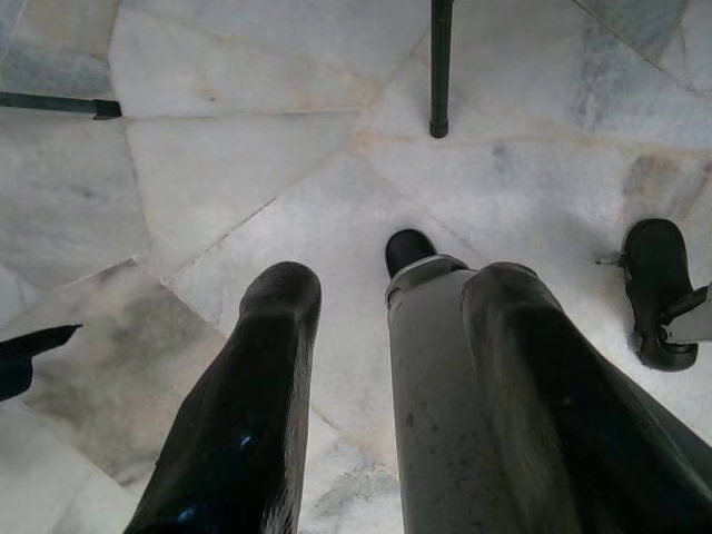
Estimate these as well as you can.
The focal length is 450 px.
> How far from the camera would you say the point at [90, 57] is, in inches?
23.8 inches
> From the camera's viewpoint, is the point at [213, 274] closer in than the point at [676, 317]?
no
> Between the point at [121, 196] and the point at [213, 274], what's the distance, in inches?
6.7 inches
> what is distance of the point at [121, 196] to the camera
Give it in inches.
24.6 inches
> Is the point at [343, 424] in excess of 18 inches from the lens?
yes
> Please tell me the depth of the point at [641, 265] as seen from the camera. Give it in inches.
21.3 inches
